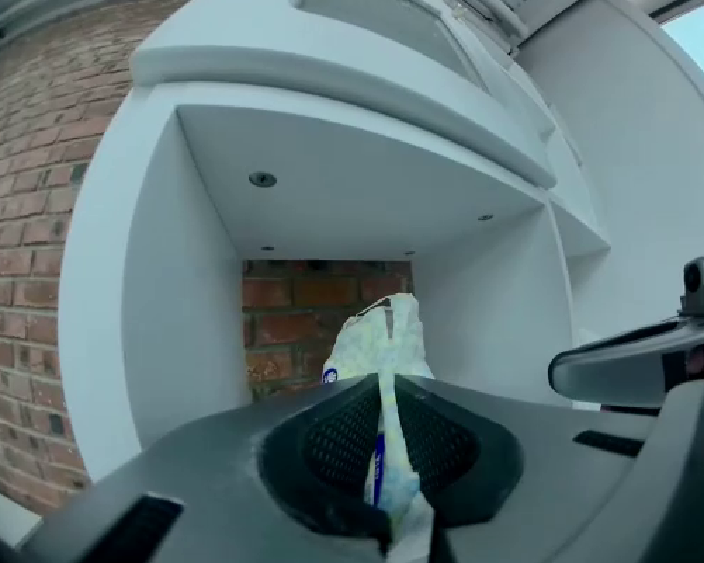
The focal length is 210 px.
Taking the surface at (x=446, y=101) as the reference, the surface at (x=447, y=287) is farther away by 7 inches.
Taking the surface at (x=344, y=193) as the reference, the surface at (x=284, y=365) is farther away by 8 inches.
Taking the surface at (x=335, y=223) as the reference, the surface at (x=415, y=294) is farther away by 6 inches.
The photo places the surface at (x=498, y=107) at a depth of 4 inches.
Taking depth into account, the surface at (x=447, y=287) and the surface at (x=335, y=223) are 7 inches apart.
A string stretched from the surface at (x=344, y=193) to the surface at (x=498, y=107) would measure 6 inches.
